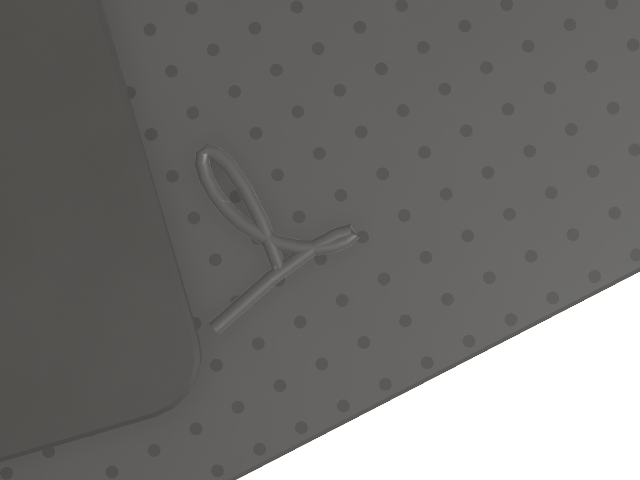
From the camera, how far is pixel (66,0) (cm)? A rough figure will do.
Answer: 44 centimeters
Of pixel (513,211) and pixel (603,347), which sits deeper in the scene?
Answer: pixel (603,347)
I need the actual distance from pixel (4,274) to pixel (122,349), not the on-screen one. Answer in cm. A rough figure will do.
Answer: 6 centimeters
